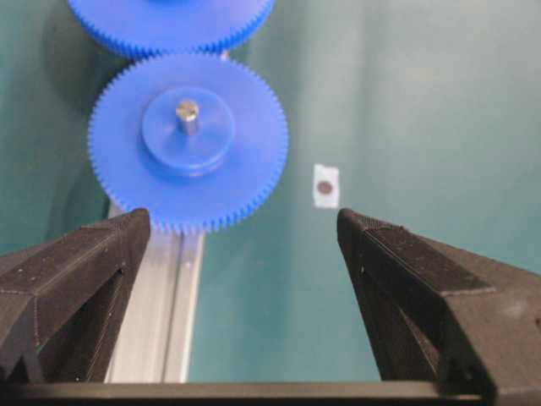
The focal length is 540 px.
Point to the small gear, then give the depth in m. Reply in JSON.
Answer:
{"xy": [227, 169], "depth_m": 0.330}

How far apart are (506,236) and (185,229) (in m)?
0.23

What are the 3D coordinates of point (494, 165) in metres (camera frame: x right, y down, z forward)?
(0.178, -0.026, 0.407)

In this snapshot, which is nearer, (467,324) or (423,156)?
(467,324)

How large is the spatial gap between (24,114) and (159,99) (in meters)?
0.12

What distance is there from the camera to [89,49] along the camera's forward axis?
1.378ft

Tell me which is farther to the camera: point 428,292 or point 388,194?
point 388,194

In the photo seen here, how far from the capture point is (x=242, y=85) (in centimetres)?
35.1

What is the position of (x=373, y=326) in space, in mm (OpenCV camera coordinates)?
(29, 33, 137)

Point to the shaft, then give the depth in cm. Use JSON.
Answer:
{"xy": [188, 113], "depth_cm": 31.0}

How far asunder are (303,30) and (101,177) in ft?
0.72

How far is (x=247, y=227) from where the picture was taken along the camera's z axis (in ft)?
1.22

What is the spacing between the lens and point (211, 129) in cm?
32.9

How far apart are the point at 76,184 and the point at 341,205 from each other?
0.19 meters

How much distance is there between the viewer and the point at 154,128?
325 millimetres

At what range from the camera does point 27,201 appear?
0.37m

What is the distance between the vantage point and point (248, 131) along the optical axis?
33.9 cm

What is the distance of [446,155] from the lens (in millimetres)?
408
